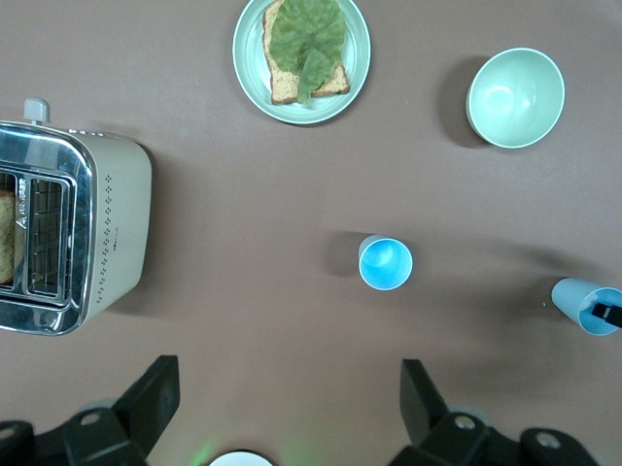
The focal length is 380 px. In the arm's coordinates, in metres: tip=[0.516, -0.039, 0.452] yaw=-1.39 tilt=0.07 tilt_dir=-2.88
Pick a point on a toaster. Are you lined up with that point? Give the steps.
Toaster: at (76, 186)
Where the gripper would land: (306, 230)
Offset right in the image ≈ -0.259 m
Offset up in the image ≈ 0.081 m
Image right, in the arm's axes = (cos(yaw), sin(yaw)) = (cos(-1.39), sin(-1.39)) = (0.180, -0.984)
Image up, in the arm's axes = (-sin(yaw), cos(yaw)) = (0.984, 0.180)
Move = offset right × image right + offset up × image up = -0.259 × (0.180, -0.984) + 0.081 × (0.984, 0.180) = (0.033, 0.269) m
New position = tip + move = (0.516, -0.039) + (0.033, 0.269) = (0.549, 0.230) m
Distance to move = √(0.033² + 0.269²) = 0.271 m
Lined up (within 0.02 m)? 0.271 ≥ 0.02, so no
